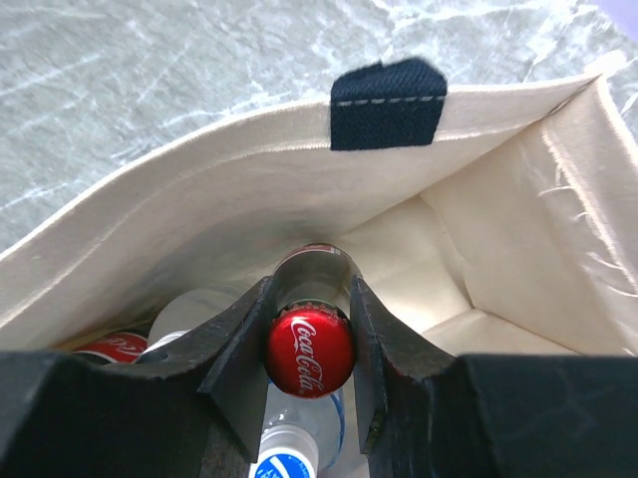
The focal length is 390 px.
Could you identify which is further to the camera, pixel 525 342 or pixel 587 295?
pixel 525 342

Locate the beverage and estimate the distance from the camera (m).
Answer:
[309,351], 0.080 m

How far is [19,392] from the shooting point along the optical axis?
3.2 centimetres

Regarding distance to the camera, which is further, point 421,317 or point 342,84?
point 421,317

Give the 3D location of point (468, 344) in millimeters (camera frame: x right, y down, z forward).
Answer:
(112, 85, 309)

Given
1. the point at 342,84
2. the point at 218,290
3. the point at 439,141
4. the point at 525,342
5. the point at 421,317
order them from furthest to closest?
the point at 421,317, the point at 525,342, the point at 218,290, the point at 439,141, the point at 342,84

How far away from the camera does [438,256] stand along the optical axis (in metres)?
0.377

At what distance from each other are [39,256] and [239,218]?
0.105 metres

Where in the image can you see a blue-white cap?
[284,462]

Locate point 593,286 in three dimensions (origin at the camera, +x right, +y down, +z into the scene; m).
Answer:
(0.117, 0.022, 0.170)

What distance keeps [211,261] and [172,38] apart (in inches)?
9.67

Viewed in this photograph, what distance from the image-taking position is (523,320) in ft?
0.888

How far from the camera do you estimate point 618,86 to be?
39.1 centimetres

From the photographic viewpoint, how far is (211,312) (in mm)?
213

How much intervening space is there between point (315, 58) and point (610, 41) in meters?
0.299

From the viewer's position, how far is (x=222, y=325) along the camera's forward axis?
97 millimetres

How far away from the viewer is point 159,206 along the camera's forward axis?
0.506 feet

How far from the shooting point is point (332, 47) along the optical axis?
0.387 metres
